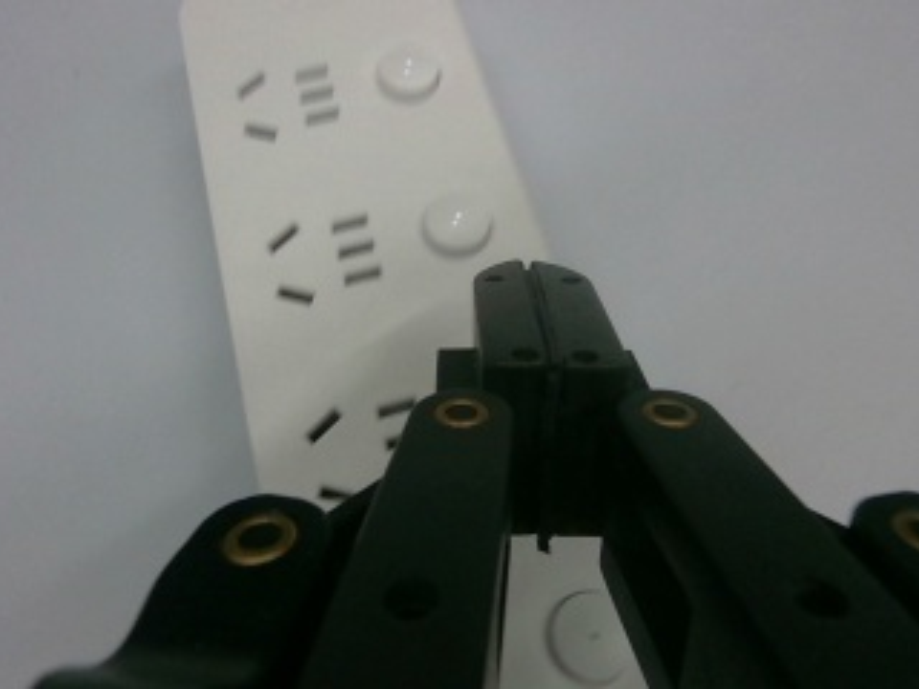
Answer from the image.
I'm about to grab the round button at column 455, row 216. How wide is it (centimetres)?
1.4
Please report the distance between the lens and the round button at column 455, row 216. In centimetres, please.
13.4
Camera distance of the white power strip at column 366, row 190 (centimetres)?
13.6
